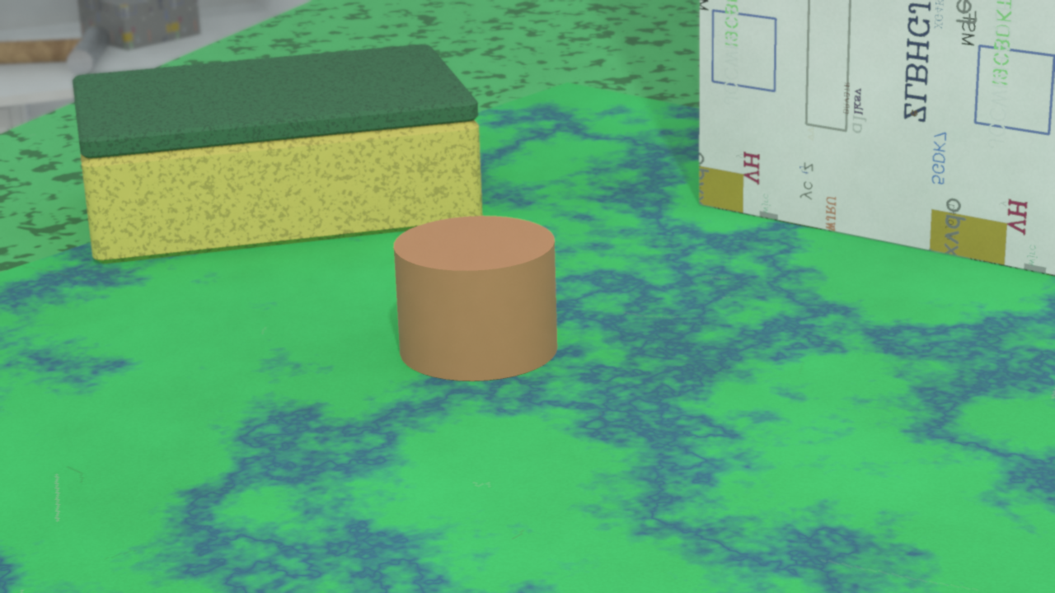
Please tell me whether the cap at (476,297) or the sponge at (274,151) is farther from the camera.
The sponge
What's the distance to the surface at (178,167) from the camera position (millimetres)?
535 millimetres
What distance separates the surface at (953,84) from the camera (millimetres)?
511 millimetres
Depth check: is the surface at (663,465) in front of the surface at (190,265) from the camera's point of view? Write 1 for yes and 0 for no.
1
